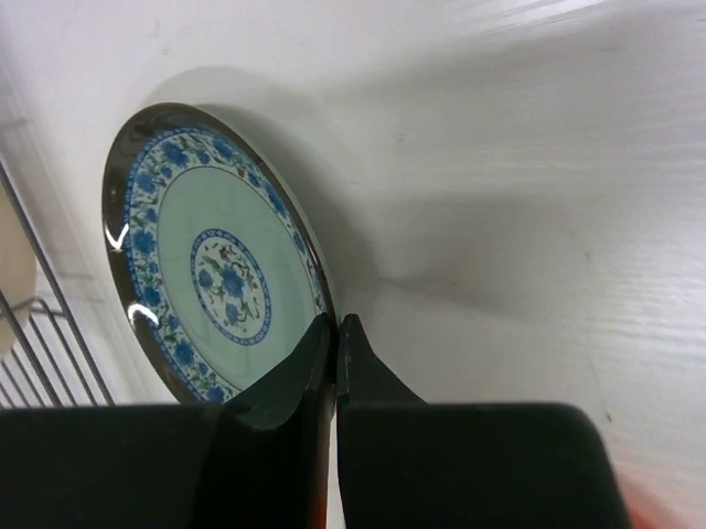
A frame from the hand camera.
Operator: Please report how much more distance separates the camera from the surface at 140,384 than from the surface at 138,150. Round it.
Robot: 11 centimetres behind.
Operator: What distance is the surface at 575,120 from the camera at? Round it.
Robot: That's 11 centimetres.
Operator: Range to the surface at 655,173? Round it.
Robot: Approximately 11 centimetres.
Operator: farther from camera: the surface at 594,416 or the surface at 538,425?
Robot: The surface at 594,416 is the farther one.
Operator: Tell me how far into the scene the surface at 127,421 sits, measured from the camera. Round it.
Robot: The depth is 3 centimetres.
Operator: How far is the surface at 127,421 located from the surface at 594,416? Round it.
Robot: About 15 centimetres apart.
